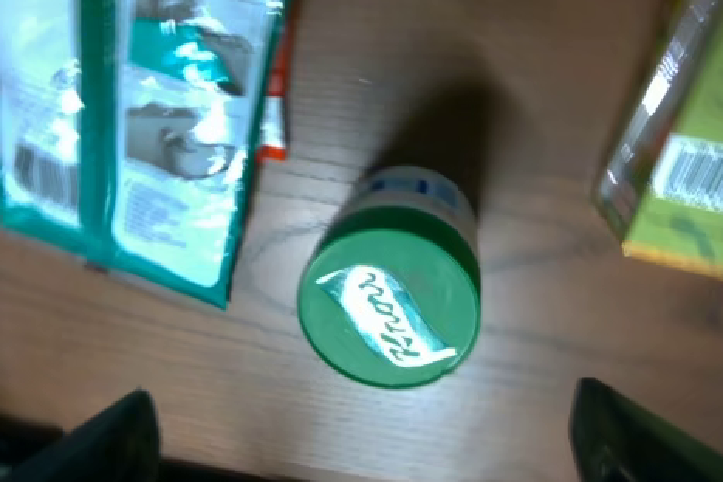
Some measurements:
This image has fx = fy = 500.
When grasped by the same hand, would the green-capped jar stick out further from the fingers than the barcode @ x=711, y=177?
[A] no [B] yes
B

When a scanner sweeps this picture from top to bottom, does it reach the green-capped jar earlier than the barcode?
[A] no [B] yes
A

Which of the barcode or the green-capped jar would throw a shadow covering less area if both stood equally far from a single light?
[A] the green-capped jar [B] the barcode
B

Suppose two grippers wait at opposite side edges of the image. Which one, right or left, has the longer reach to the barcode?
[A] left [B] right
A

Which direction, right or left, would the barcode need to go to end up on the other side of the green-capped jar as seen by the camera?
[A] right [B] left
B

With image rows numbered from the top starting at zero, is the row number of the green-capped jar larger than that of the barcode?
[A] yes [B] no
A

